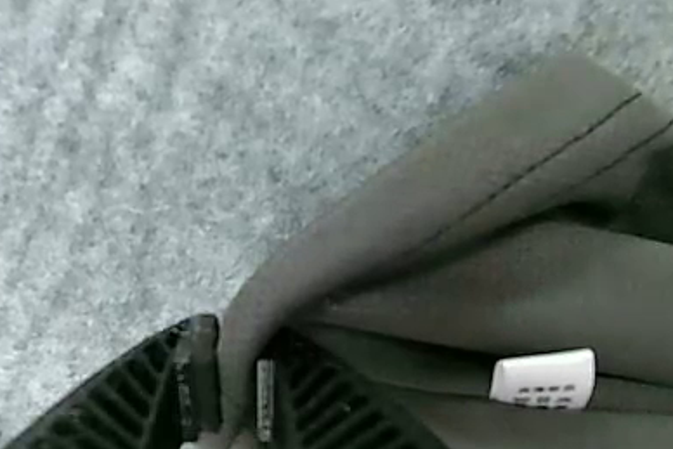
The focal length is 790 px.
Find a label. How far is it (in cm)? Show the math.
Pixel: (542, 380)
Edge pixels: (493, 379), (594, 379)
Size in pixels = 594 - 493 = 101 px
Real size ≈ 1.8 cm
Distance = focal length · real size / size in pixels = 790 · 1.8 / 101 = 14.1 cm
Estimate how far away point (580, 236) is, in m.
0.134
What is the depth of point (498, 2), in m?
0.134
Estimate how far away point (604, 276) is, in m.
0.136
